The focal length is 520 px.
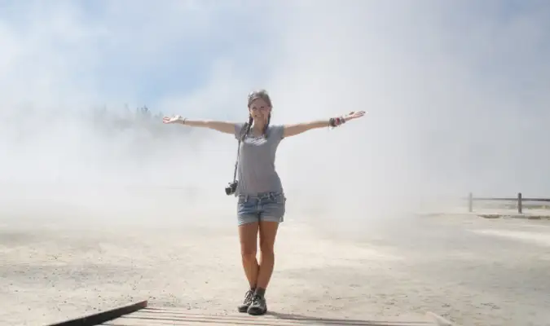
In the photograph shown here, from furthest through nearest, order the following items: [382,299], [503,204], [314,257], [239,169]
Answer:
1. [503,204]
2. [314,257]
3. [382,299]
4. [239,169]

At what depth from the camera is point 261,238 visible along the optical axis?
390 cm

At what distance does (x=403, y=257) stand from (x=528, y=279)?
2478 millimetres

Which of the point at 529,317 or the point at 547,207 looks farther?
the point at 547,207

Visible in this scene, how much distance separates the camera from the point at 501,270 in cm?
732

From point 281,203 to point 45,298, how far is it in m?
2.87

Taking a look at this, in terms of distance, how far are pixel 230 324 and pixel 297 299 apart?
225 centimetres

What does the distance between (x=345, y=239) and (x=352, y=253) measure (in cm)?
254

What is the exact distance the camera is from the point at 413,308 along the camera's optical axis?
190 inches

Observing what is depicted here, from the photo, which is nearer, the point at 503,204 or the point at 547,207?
the point at 547,207

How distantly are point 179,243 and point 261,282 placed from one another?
686 centimetres

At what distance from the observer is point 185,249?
9.40 meters

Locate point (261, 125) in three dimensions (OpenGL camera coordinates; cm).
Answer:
(-11, 29, -407)

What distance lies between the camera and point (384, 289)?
229 inches

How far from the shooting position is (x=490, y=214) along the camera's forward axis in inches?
916

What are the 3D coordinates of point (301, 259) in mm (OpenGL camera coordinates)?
(413, -1530, -8320)

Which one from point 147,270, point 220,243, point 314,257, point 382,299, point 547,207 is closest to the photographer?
point 382,299

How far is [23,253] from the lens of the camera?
845 cm

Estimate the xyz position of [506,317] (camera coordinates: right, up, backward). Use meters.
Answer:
(2.01, -1.34, -4.55)

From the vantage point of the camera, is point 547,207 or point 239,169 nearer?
point 239,169

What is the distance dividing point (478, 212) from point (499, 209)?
468 cm

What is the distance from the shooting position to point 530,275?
691cm

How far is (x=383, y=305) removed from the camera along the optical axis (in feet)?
16.3
